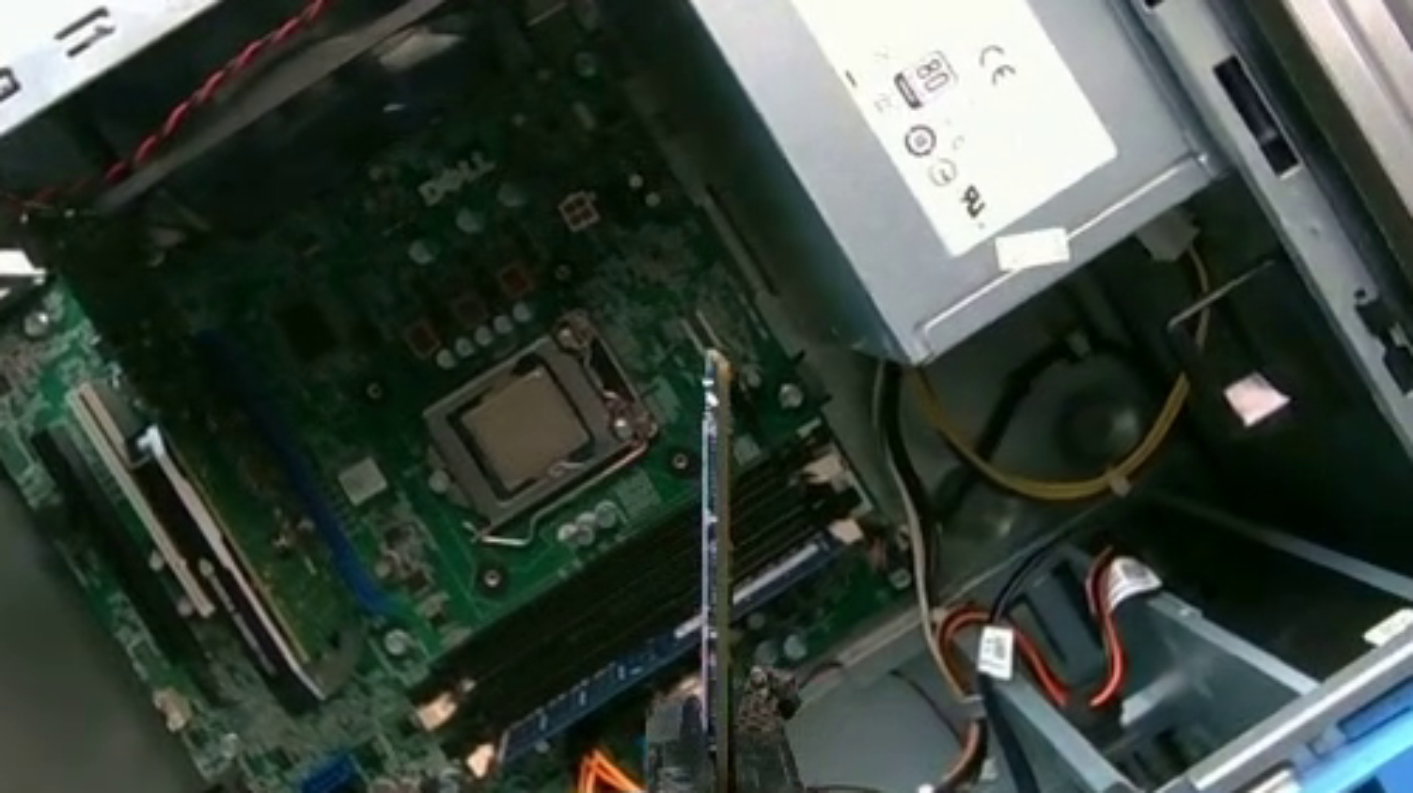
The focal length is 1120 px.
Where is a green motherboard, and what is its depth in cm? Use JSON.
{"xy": [356, 450], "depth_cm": 37.8}
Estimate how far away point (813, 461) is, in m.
0.37
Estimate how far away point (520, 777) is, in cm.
37.7
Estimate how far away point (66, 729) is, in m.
0.33
